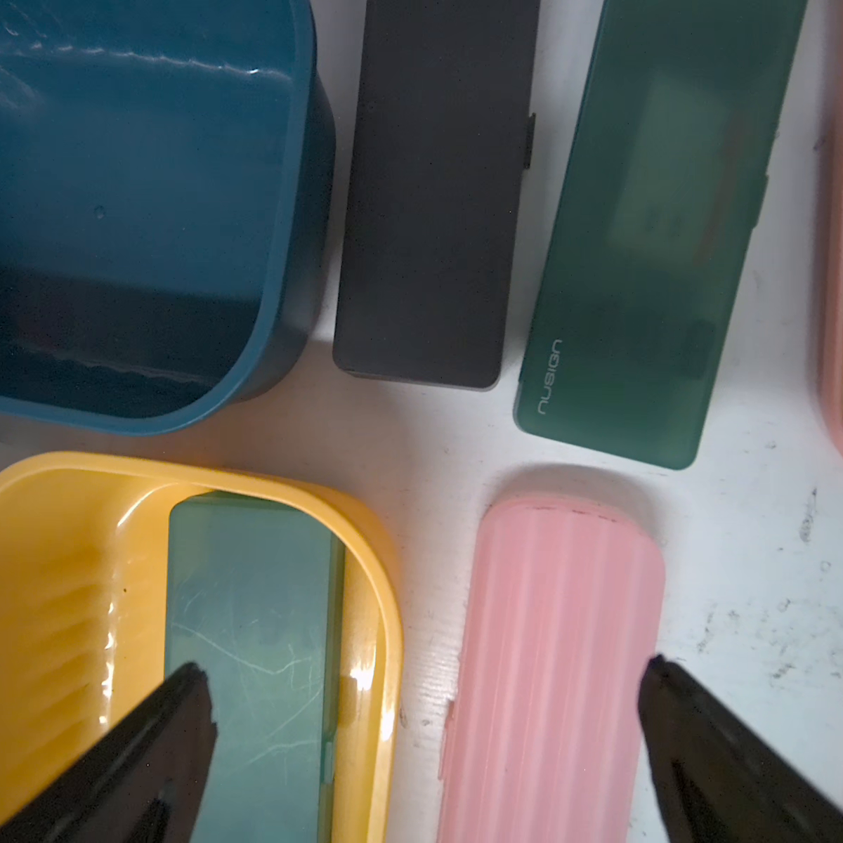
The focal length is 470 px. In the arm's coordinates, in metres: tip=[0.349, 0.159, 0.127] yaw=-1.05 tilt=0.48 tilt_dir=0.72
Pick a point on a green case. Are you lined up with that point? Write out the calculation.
Green case: at (645, 242)
Where the gripper would land: (453, 539)
Error right in the image ≈ 0.072 m
Error up in the image ≈ 0.113 m
Image right, in the arm's axes = (cos(yaw), sin(yaw)) = (cos(-1.05), sin(-1.05)) = (0.498, -0.867)
Image up, in the arm's axes = (-sin(yaw), cos(yaw)) = (0.867, 0.498)
Move = error right × image right + error up × image up = 0.072 × (0.498, -0.867) + 0.113 × (0.867, 0.498) = (0.134, -0.006) m
Target = tip + move = (0.349, 0.159) + (0.134, -0.006) = (0.483, 0.153) m
Distance to move = √(0.134² + (-0.006)²) = 0.134 m
Lined up (within 0.02 m)? 0.134 ≥ 0.02, so no
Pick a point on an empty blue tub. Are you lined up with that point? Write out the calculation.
Empty blue tub: at (39, 182)
Where the gripper would land: (453, 539)
Error right in the image ≈ -0.196 m
Error up in the image ≈ 0.153 m
Image right, in the arm's axes = (cos(yaw), sin(yaw)) = (cos(-1.05), sin(-1.05)) = (0.498, -0.867)
Image up, in the arm's axes = (-sin(yaw), cos(yaw)) = (0.867, 0.498)
Move = error right × image right + error up × image up = -0.196 × (0.498, -0.867) + 0.153 × (0.867, 0.498) = (0.035, 0.246) m
Target = tip + move = (0.349, 0.159) + (0.035, 0.246) = (0.384, 0.405) m
Distance to move = √(0.035² + 0.246²) = 0.248 m
Lined up (within 0.02 m)? 0.248 ≥ 0.02, so no
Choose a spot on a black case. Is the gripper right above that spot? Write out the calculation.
Black case: at (433, 196)
Where the gripper would land: (453, 539)
Error right in the image ≈ -0.008 m
Error up in the image ≈ 0.131 m
Image right, in the arm's axes = (cos(yaw), sin(yaw)) = (cos(-1.05), sin(-1.05)) = (0.498, -0.867)
Image up, in the arm's axes = (-sin(yaw), cos(yaw)) = (0.867, 0.498)
Move = error right × image right + error up × image up = -0.008 × (0.498, -0.867) + 0.131 × (0.867, 0.498) = (0.110, 0.072) m
Target = tip + move = (0.349, 0.159) + (0.110, 0.072) = (0.459, 0.231) m
Distance to move = √(0.110² + 0.072²) = 0.131 m
Lined up (within 0.02 m)? 0.131 ≥ 0.02, so no
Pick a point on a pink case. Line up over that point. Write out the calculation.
Pink case: at (549, 657)
Where the gripper would land: (453, 539)
Error right in the image ≈ 0.040 m
Error up in the image ≈ -0.040 m
Image right, in the arm's axes = (cos(yaw), sin(yaw)) = (cos(-1.05), sin(-1.05)) = (0.498, -0.867)
Image up, in the arm's axes = (-sin(yaw), cos(yaw)) = (0.867, 0.498)
Move = error right × image right + error up × image up = 0.040 × (0.498, -0.867) + (-0.040) × (0.867, 0.498) = (-0.015, -0.055) m
Target = tip + move = (0.349, 0.159) + (-0.015, -0.055) = (0.334, 0.104) m
Distance to move = √((-0.015)² + (-0.055)²) = 0.057 m
Lined up to begin with (within 0.02 m)? 0.057 ≥ 0.02, so no
